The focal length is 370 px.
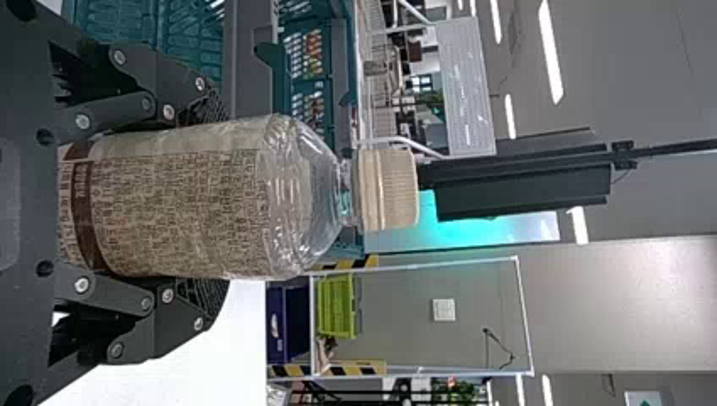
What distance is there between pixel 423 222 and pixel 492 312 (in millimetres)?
649

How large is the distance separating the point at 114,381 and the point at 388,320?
1.941m

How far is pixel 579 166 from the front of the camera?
1454 millimetres

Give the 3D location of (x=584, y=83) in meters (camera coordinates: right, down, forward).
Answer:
(2.190, -1.171, 3.621)

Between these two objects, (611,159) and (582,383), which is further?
(582,383)

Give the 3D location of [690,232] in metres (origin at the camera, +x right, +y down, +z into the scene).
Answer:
(2.002, 0.191, 2.229)

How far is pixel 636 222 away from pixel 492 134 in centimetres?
197.5

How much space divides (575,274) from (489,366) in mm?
703

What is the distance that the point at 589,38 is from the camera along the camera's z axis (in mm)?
3553

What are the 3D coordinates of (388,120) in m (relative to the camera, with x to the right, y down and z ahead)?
(0.500, -1.670, 7.625)

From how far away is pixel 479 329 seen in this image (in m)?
2.089

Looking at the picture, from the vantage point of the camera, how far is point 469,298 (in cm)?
213.7

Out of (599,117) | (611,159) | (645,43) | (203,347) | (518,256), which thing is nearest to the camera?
(203,347)

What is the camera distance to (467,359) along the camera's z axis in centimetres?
207.0

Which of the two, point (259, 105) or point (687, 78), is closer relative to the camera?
point (259, 105)

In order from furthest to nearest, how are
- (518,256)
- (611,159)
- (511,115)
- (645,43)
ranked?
(511,115) → (645,43) → (518,256) → (611,159)

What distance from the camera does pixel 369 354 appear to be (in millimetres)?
2194

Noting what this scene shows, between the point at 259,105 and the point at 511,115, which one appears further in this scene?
the point at 511,115

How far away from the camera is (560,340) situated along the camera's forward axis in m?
1.996

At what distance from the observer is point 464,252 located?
221.7cm

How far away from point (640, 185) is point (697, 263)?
0.924m

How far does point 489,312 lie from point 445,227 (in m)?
0.544

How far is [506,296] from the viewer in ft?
6.860
